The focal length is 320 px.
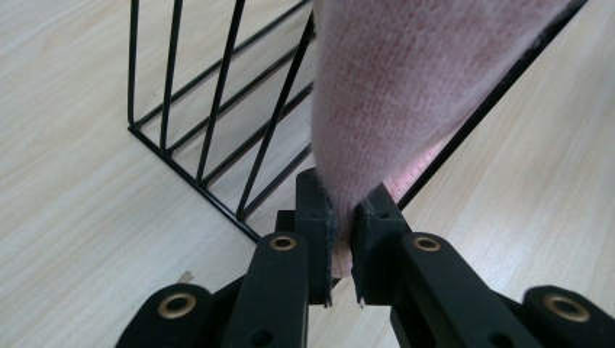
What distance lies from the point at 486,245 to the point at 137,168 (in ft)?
0.722

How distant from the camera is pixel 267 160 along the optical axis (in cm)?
20.4

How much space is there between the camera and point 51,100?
210 mm

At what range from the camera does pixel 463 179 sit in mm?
211

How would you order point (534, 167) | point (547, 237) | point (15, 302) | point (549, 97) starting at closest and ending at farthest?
point (15, 302), point (547, 237), point (534, 167), point (549, 97)

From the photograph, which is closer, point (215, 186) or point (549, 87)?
point (215, 186)

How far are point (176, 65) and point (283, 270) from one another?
0.216 m

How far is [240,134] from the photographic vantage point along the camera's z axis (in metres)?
0.210

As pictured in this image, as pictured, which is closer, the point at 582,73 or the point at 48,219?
the point at 48,219

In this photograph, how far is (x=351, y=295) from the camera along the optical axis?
17.3cm

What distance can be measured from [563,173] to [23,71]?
38.5 centimetres

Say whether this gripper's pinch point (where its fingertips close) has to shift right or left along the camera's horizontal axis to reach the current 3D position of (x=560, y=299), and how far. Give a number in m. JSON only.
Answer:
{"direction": "right", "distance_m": 0.036}

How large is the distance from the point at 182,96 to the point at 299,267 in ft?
0.630

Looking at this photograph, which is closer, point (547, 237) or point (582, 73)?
point (547, 237)

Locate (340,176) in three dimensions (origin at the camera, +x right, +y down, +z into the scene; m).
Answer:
(0.009, 0.001, 0.084)

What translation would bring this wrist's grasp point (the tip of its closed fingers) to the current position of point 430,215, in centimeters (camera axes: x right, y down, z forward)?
(6.7, 1.8, 8.4)

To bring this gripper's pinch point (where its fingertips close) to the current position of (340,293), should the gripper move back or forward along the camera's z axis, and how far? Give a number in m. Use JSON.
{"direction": "forward", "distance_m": 0.060}

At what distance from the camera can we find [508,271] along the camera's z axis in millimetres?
186

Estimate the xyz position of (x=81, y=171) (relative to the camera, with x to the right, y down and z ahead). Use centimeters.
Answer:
(-13.7, -0.1, 19.0)

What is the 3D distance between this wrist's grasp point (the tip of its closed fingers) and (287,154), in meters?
0.098

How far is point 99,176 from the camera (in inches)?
7.46

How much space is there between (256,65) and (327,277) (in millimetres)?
194

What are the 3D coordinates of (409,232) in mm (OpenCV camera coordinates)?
(25, 14, 77)

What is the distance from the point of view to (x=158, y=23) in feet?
0.817

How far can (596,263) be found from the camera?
7.60 inches

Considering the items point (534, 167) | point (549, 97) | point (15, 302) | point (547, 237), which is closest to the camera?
point (15, 302)
